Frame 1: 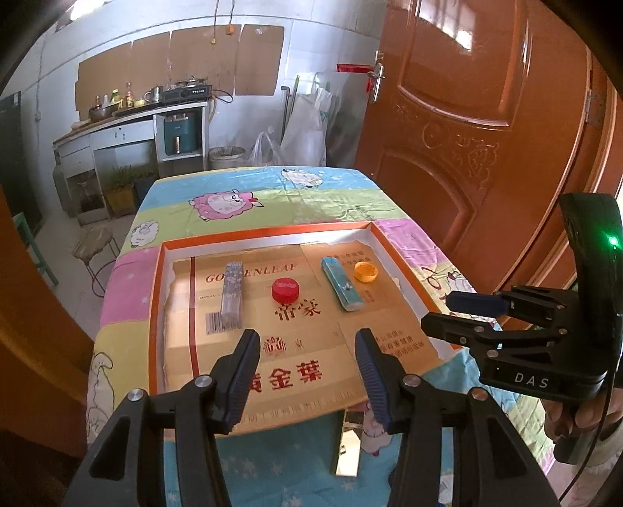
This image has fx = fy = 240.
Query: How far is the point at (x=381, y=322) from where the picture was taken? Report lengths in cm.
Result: 26.0 centimeters.
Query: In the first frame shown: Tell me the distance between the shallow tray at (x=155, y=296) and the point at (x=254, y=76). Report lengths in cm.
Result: 197.3 centimeters.
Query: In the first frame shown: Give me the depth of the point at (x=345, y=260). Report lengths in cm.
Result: 32.5 centimeters.
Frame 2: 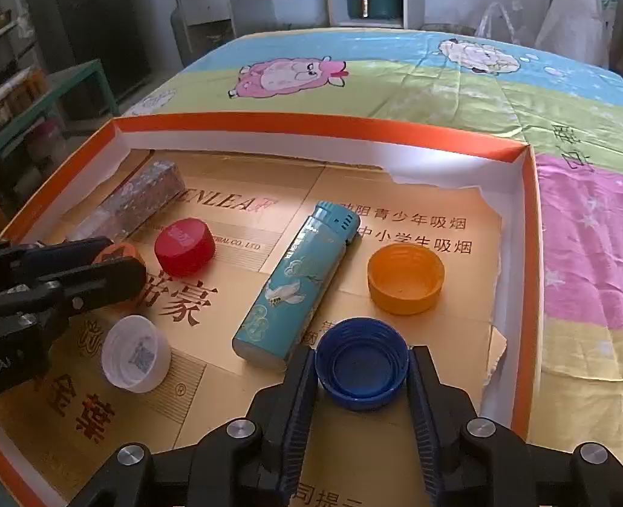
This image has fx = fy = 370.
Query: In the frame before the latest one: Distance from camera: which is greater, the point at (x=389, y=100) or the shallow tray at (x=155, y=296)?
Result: The point at (x=389, y=100).
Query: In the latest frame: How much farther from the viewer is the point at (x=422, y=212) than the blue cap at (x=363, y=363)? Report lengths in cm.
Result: 5.7 centimeters.
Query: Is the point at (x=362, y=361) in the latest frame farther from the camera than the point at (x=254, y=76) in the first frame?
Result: No.
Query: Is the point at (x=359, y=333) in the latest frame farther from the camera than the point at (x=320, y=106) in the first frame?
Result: No.
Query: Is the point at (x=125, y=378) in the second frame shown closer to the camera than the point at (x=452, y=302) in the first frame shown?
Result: Yes.
